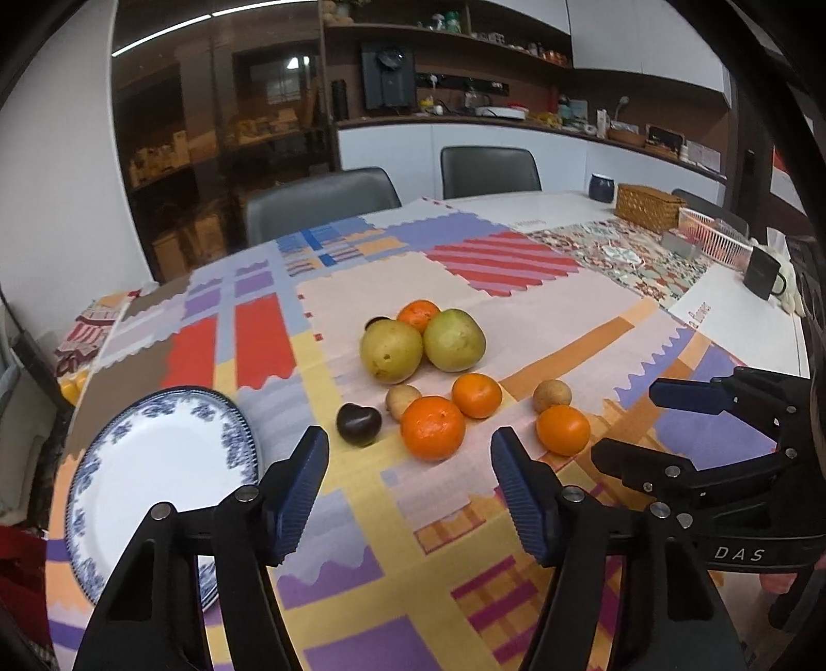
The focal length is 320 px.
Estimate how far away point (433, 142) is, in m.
1.095
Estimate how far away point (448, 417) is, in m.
0.184
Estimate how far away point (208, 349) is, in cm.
30.7
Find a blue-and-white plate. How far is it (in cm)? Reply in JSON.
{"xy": [181, 446], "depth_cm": 20.0}
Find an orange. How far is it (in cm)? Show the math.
Pixel: (431, 422)
Edge pixels: (400, 428), (465, 428)
Span in the image = 465 - 400 = 65 px
True span ≈ 3.9 cm
Depth = focal length * true span / span in the image = 320 * 3.9 / 65 = 19.2 cm
